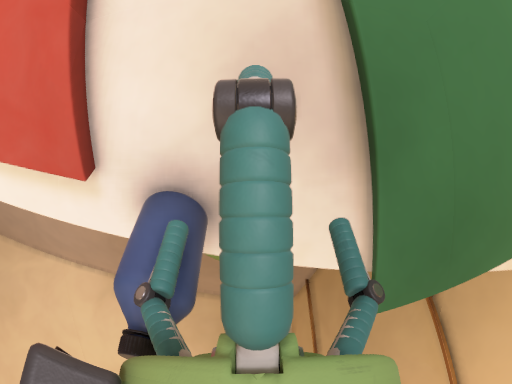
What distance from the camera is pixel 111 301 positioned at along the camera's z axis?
5.049ft

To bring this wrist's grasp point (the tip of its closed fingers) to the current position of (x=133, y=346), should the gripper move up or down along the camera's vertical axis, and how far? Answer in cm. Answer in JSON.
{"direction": "down", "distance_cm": 8.5}

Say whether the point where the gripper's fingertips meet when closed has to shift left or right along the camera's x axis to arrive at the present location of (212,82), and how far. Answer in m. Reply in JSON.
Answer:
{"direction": "left", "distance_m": 0.026}

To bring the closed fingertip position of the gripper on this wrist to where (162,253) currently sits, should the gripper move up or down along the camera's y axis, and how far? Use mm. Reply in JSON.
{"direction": "down", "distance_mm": 35}

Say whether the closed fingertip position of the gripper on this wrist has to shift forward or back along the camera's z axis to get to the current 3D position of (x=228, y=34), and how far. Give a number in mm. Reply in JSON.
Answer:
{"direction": "back", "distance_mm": 19}

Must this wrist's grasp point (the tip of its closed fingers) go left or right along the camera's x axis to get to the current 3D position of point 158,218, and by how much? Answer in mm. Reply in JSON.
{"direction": "left", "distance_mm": 66}

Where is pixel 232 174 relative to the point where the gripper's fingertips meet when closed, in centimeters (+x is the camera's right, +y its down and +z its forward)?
(-0.5, -0.1, -9.0)

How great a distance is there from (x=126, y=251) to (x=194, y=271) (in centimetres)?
4.7

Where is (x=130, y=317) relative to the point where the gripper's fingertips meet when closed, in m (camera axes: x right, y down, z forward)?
(-0.074, 0.074, -0.011)

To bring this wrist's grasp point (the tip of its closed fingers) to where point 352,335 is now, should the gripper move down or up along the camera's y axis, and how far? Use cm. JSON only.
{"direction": "down", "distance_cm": 6.0}

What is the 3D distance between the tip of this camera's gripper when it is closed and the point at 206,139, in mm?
52

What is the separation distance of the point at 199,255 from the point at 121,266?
0.178 feet

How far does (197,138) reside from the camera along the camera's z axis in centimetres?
15.6

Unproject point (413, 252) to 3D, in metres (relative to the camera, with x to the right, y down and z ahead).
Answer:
(0.164, 0.063, 0.222)

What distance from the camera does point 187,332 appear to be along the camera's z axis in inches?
61.09

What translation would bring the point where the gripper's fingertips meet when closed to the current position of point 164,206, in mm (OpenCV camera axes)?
(-65, 12, 36)

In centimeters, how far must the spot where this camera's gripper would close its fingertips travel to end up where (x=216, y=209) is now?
7.5

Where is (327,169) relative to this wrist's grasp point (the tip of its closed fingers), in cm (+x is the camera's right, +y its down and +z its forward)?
(4.9, -1.4, 4.0)

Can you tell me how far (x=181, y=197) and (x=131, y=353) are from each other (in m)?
0.113

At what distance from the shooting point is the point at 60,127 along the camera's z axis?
0.412ft
